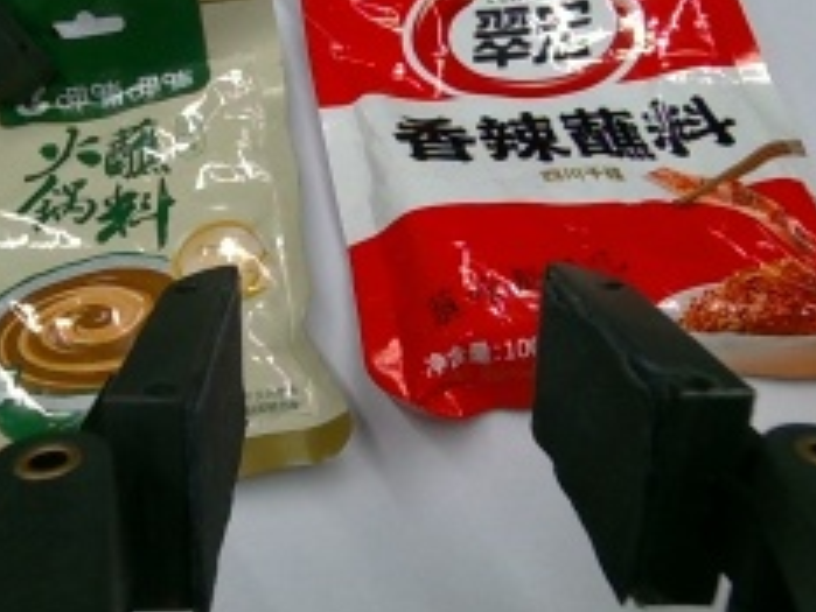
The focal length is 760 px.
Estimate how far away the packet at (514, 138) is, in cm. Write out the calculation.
Real span: about 15.1 cm
Edge pixels: (330, 159), (782, 108)
Span in pixels = sqrt((782 - 330)^2 + (159 - 108)^2) = 455 px
Distance = focal length * real span / span in pixels = 760 * 15.1 / 455 = 25.2 cm
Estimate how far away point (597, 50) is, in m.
0.269
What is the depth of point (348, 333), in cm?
21.6
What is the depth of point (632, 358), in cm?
7.7
